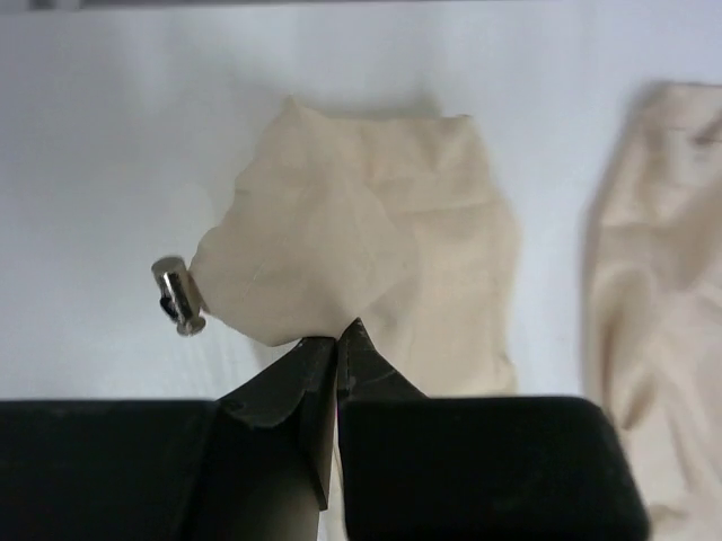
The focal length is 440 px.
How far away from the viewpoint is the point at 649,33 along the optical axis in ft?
0.855

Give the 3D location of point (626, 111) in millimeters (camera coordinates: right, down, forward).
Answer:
(162, -103, 270)

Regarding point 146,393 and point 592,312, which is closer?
point 146,393

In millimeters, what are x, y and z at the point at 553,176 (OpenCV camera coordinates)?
(114, -60, 264)

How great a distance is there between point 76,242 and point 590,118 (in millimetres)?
283

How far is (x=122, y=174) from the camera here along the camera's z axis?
189 mm

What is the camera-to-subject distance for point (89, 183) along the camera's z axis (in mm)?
186

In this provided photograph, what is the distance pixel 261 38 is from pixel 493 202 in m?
0.144

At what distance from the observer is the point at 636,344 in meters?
0.324

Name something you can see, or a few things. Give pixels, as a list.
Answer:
- cuff cloth (372, 224)
- metal cord stopper (177, 294)

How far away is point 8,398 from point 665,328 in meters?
0.413

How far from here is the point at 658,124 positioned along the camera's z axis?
0.280m

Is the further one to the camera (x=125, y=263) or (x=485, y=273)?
(x=485, y=273)

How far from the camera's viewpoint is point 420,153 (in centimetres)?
21.8

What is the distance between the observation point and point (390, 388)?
8.4 cm

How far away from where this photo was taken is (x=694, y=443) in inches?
15.35

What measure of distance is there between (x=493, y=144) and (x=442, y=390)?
14.2cm
